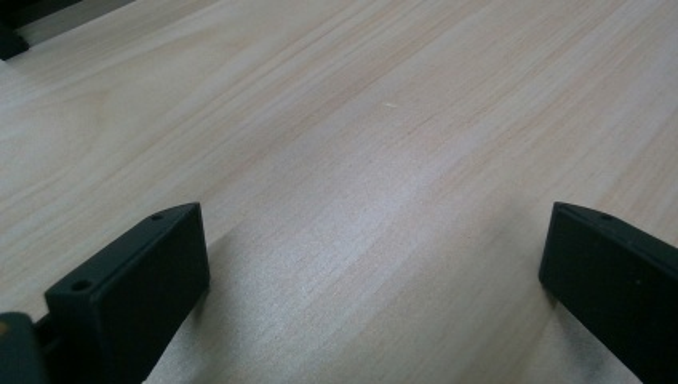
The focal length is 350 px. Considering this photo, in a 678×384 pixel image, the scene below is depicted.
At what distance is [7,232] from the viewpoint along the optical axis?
0.153m

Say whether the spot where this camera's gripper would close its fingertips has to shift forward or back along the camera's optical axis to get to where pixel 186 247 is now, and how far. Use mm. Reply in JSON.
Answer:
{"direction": "back", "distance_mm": 22}

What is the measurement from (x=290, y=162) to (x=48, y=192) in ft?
0.375

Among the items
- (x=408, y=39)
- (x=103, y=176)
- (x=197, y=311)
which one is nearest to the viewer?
(x=197, y=311)

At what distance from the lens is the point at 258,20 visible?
0.222 metres

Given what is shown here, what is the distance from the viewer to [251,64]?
0.202 meters

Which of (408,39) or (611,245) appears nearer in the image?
(611,245)

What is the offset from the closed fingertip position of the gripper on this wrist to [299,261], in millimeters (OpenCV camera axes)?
(-26, 21, 31)

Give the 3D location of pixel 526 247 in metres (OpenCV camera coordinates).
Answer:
(0.079, 0.023, 0.146)

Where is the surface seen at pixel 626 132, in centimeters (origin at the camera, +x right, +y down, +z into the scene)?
(14.5, -3.1, 17.4)

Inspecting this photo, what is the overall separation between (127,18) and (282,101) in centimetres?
13.1

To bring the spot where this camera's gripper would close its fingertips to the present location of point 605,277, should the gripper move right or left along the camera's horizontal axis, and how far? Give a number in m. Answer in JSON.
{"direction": "right", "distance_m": 0.054}

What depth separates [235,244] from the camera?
0.488 feet

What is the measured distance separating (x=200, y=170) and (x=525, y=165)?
0.156 meters

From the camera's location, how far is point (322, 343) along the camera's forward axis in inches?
5.08

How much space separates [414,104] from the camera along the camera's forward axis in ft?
0.607

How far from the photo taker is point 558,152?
0.554 feet

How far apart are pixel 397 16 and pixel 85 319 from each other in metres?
0.224

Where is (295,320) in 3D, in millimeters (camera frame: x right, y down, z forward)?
(-17, 49, 133)

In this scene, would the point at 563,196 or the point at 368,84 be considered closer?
the point at 563,196

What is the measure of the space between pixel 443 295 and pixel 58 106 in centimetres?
22.0

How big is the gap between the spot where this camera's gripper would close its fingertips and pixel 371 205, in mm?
44

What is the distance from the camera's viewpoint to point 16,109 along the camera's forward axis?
18.8 centimetres

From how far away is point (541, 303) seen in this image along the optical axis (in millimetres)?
135

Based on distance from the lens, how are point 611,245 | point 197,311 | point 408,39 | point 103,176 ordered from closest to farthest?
point 611,245
point 197,311
point 103,176
point 408,39

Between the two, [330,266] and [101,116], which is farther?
[101,116]

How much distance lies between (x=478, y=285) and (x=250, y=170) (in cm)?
11.3
